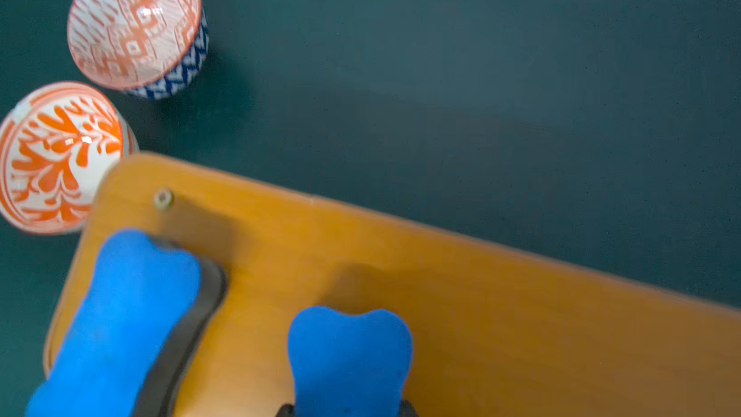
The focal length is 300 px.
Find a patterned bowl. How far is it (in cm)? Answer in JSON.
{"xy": [138, 34], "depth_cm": 28.5}
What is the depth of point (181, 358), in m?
0.105
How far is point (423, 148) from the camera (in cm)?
26.6
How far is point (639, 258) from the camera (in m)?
0.234
